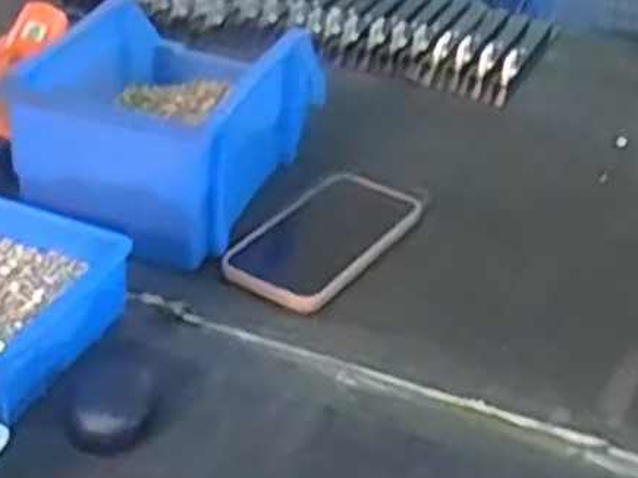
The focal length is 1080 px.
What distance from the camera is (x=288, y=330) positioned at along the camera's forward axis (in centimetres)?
69.8

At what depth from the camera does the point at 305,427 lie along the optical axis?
61.2cm

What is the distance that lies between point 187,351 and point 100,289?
0.065 metres

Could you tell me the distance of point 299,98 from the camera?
33.57 inches

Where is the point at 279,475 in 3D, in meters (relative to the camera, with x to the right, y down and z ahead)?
(-0.021, 0.126, 0.575)

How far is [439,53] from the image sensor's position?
1.048 m

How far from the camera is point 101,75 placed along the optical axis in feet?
2.718

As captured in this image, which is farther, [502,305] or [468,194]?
[468,194]

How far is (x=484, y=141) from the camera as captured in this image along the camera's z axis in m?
0.932

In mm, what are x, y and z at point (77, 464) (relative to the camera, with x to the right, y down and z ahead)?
(-129, 120, 576)

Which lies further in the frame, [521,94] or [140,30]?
[521,94]

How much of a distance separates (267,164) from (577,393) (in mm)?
307

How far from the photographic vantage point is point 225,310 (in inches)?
28.00

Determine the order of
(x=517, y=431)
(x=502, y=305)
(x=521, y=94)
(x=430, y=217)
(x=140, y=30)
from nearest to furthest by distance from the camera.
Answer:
(x=517, y=431) < (x=502, y=305) < (x=430, y=217) < (x=140, y=30) < (x=521, y=94)

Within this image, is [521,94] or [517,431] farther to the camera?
[521,94]

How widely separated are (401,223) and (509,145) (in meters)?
0.181

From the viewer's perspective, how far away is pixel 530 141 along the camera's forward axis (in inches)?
37.08

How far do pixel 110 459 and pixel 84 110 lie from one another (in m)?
0.250

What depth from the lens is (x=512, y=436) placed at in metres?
0.622

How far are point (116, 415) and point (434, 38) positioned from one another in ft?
1.971

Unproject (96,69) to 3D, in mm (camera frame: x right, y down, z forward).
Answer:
(-168, -128, 816)

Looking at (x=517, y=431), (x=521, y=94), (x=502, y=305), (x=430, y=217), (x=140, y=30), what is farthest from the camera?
(x=521, y=94)

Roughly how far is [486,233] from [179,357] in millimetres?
266
